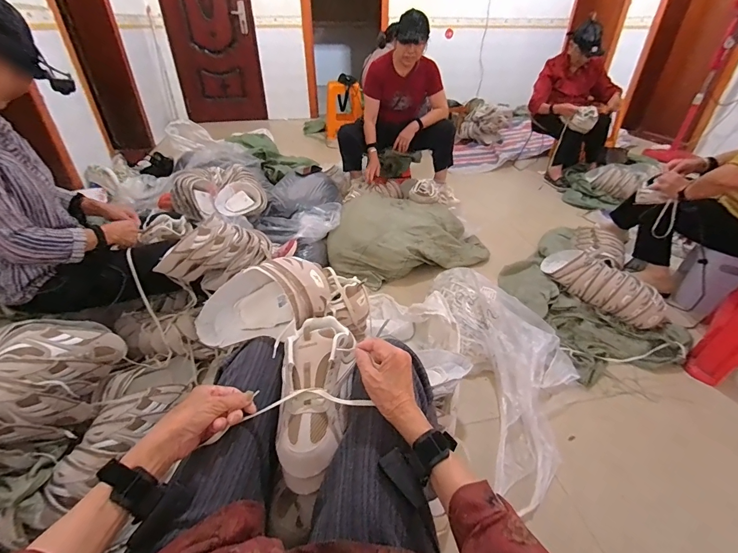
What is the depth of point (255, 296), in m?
0.646
